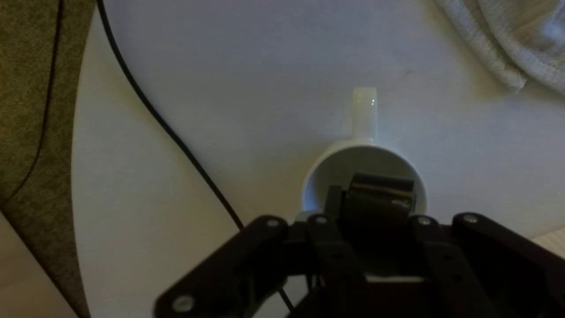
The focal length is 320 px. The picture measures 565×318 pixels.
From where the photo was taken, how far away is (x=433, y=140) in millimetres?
294

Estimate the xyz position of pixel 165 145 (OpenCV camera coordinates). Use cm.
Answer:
(-13.1, -1.7, 35.7)

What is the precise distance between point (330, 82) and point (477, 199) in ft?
0.569

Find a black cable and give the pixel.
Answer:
(176, 139)

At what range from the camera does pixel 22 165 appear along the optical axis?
1370 mm

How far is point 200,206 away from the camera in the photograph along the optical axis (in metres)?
0.368

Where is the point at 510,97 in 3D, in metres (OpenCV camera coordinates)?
(0.190, -0.053, 0.272)

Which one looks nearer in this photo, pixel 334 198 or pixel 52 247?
pixel 334 198

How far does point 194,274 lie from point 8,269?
170.9 centimetres

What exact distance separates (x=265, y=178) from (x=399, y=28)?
0.618ft

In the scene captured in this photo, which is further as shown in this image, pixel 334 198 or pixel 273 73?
pixel 273 73

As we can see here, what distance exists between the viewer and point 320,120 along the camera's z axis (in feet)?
1.024

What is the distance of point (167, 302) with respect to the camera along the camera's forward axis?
0.276 ft

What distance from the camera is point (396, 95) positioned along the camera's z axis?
0.291 m

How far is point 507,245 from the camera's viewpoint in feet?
0.353

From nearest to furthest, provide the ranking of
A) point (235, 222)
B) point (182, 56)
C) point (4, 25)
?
point (182, 56)
point (235, 222)
point (4, 25)

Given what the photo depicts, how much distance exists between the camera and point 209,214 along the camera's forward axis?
1.206 feet

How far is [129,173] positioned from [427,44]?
0.338 metres
